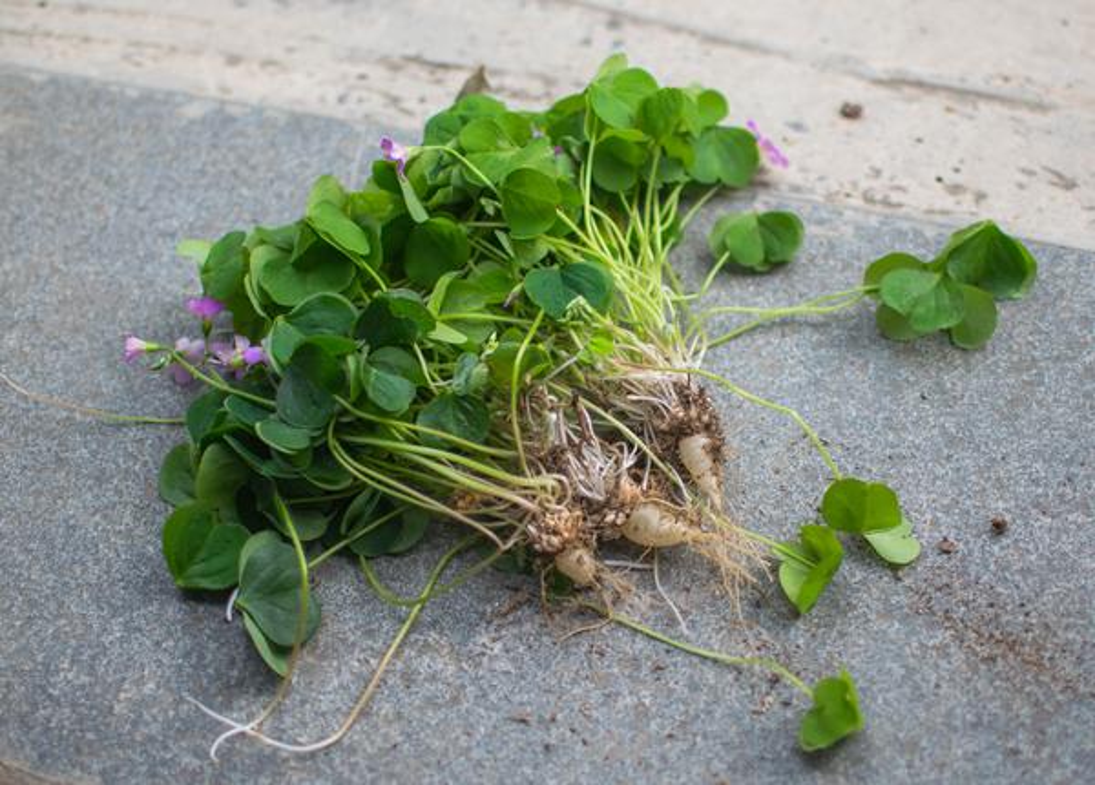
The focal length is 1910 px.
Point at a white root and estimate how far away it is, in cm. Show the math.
Location: (703, 466)
Edge pixels: (688, 437), (721, 508)
Apparent size = √((721 - 688)² + (508 - 437)²) = 78 px
Real size ≈ 2.2 cm
Distance from the camera = focal length × real size / apparent size = 1910 × 2.2 / 78 = 53.9 cm
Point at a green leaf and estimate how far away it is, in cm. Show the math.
Location: (274, 592)
Edge pixels: (254, 535), (292, 643)
Apparent size = √((292 - 254)² + (643 - 535)²) = 114 px
Real size ≈ 3.1 cm
Distance from the camera = focal length × real size / apparent size = 1910 × 3.1 / 114 = 51.9 cm
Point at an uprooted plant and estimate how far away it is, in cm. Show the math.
Location: (513, 369)
Edge pixels: (170, 457), (1032, 267)
Apparent size = √((1032 - 170)² + (457 - 267)²) = 883 px
Real size ≈ 25.6 cm
Distance from the camera = focal length × real size / apparent size = 1910 × 25.6 / 883 = 55.4 cm
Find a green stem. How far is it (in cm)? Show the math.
Location: (703, 650)
Edge pixels: (579, 603), (813, 690)
Apparent size = √((813 - 579)² + (690 - 603)²) = 250 px
Real size ≈ 6.7 cm
Distance from the camera = focal length × real size / apparent size = 1910 × 6.7 / 250 = 51.2 cm
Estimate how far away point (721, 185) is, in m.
0.669
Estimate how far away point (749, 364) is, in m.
0.601
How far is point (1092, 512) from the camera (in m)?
0.545
